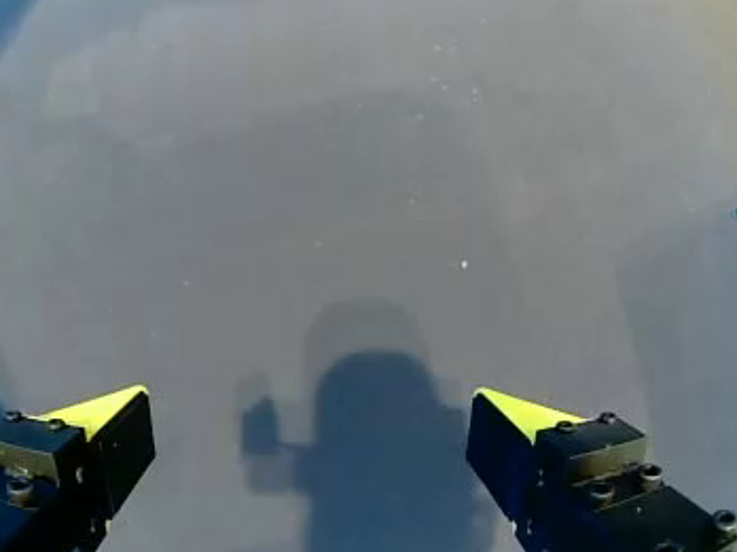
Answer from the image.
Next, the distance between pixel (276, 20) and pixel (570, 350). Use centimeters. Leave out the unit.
30.4

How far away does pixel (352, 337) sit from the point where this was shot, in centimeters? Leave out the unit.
25.3

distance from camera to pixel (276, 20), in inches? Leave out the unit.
11.2

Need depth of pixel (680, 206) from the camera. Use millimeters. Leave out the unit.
265

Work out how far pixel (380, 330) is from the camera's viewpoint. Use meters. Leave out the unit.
0.254

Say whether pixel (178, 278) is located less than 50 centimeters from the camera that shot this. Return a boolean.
true

